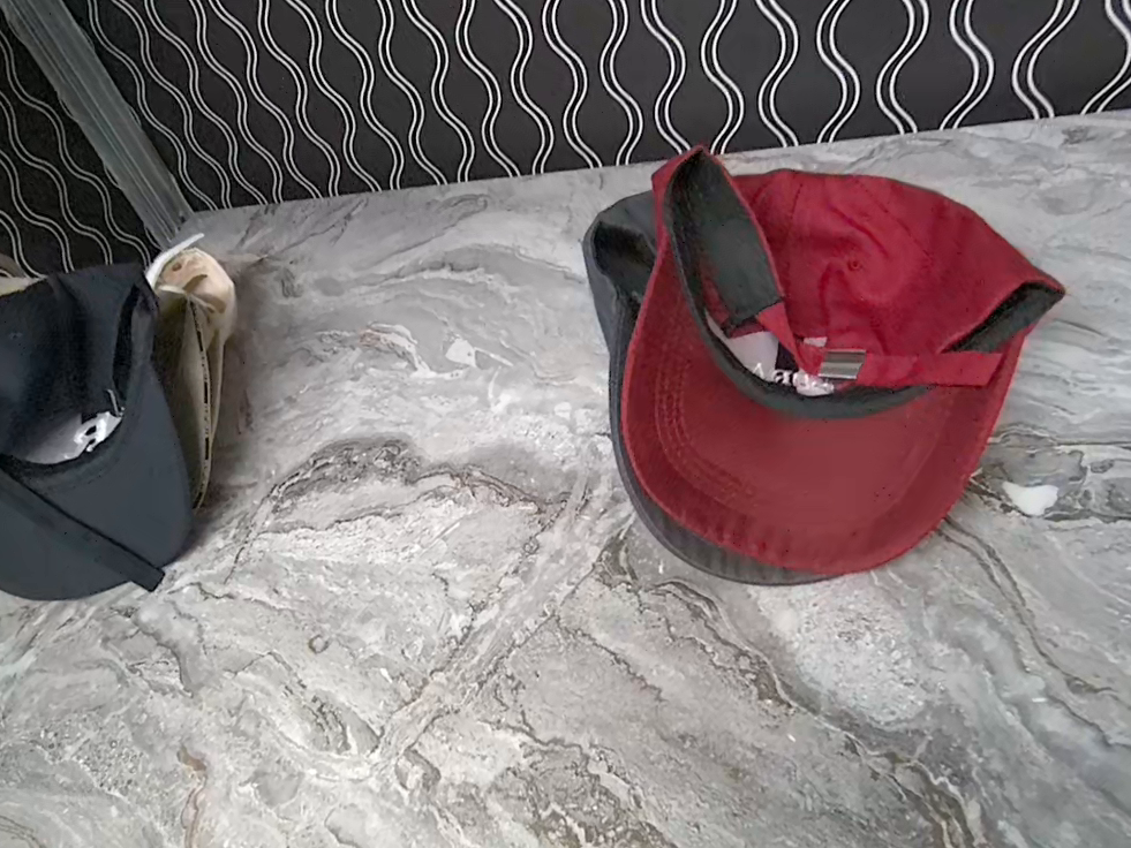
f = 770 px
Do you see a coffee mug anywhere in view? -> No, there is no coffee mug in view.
Can you tell me which is farther away, the small metal buckle at column 836, row 369 or the beige cap at column 190, row 342? -> beige cap
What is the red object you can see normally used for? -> Wearing on the head
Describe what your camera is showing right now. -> Several baseball caps, including a red one on top of a dark one, lie on a grey marble-patterned surface in front of a black panel with white wavy lines.
The red cotton baseball cap at column 807, row 438 width? I need it in meters. -> 0.221
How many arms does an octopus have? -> An octopus has eight arms.
